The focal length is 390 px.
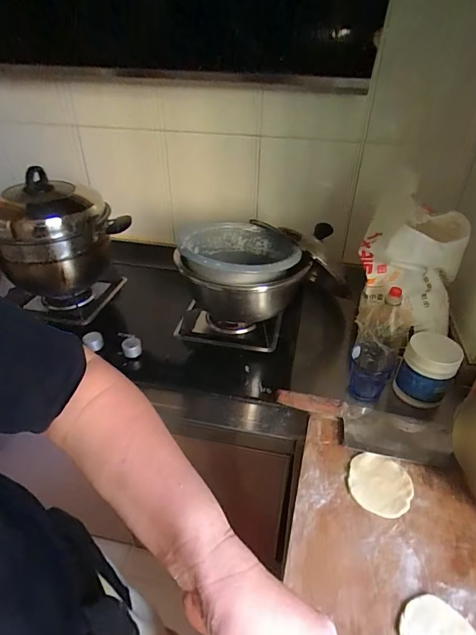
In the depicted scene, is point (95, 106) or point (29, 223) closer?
point (29, 223)

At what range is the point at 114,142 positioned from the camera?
995mm

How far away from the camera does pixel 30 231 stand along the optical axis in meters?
0.774

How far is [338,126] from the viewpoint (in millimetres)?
821

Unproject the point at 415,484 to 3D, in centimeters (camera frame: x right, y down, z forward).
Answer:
(25.8, 24.3, 56.2)

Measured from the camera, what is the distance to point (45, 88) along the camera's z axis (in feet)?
3.114

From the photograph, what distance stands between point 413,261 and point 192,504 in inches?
21.97

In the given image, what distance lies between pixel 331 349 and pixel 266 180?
1.556 ft

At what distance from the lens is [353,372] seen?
0.719 meters

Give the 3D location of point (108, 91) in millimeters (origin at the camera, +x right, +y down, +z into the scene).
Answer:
(-301, -526, 901)

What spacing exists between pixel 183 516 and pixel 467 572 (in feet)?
1.373

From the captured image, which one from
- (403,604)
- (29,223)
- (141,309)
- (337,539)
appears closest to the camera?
(403,604)

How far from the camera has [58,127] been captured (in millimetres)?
1001

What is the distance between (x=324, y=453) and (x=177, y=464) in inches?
15.01

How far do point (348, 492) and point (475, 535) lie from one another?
16.3cm

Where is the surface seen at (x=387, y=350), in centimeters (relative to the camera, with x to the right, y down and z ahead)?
(27.9, 6.2, 72.3)

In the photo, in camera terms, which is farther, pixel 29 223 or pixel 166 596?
pixel 166 596

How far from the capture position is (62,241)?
0.792 m

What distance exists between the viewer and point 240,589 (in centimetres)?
22.4

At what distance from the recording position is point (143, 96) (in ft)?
2.804

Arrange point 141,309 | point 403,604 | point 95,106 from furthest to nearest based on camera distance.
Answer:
1. point 141,309
2. point 95,106
3. point 403,604

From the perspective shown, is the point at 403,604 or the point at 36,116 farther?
the point at 36,116

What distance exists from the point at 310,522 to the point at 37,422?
38.1 centimetres
